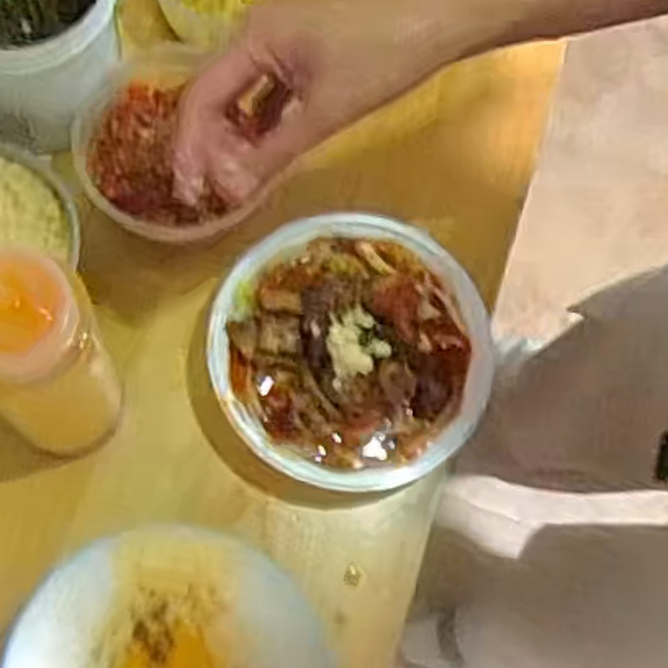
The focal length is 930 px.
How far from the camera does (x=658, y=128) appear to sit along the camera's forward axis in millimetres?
1571

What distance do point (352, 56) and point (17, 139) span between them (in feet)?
0.905

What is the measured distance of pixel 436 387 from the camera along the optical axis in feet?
1.868

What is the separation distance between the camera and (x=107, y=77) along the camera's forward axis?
1.963 ft

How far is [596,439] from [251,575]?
1.787ft

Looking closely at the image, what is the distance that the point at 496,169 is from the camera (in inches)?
25.23

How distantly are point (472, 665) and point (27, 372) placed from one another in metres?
0.956

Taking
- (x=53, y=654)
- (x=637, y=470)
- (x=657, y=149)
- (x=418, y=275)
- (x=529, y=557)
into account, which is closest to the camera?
(x=53, y=654)

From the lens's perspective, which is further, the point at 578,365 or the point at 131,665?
the point at 578,365

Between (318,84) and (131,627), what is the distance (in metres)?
0.329

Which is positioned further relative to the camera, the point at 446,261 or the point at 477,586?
the point at 477,586

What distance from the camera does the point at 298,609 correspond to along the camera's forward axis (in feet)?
1.711

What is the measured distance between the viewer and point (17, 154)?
569 mm

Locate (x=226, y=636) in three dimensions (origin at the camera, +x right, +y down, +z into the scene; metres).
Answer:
(-0.061, 0.171, 0.528)

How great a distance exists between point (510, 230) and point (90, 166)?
282mm

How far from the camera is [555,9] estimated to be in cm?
40.4

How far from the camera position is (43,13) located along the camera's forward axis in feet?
1.988

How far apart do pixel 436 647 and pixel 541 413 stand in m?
0.379

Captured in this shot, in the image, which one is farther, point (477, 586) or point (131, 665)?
point (477, 586)

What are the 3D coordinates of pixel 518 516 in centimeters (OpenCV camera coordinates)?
(25.1, 25.1, 132.4)

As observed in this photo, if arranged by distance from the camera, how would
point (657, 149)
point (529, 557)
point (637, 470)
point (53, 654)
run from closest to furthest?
1. point (53, 654)
2. point (637, 470)
3. point (529, 557)
4. point (657, 149)

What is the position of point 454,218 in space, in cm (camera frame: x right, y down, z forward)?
(8.0, -7.8, 63.5)

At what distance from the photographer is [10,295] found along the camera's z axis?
14.57 inches
